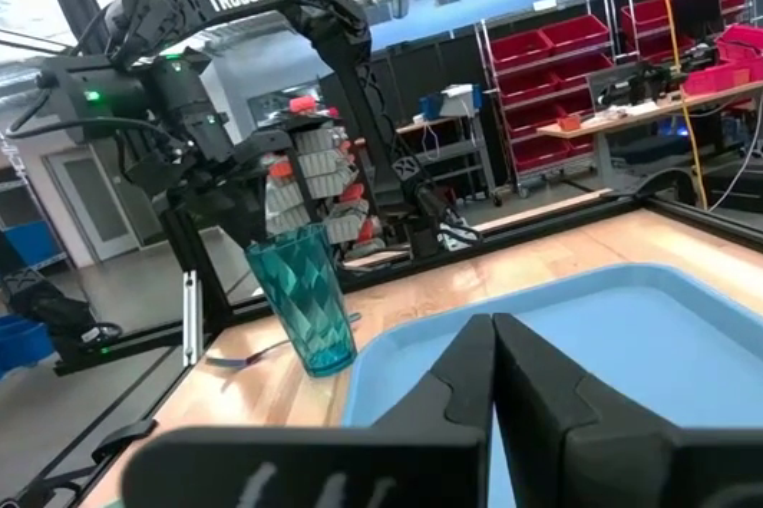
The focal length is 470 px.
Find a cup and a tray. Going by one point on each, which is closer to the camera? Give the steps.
Cup: at (290, 261), depth: about 46.5 cm
Tray: at (689, 352), depth: about 37.6 cm
Depths: 37.6 < 46.5
Closer to the camera: tray
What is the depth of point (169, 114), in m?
0.460
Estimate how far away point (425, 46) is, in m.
3.745
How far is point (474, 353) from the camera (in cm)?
8.2
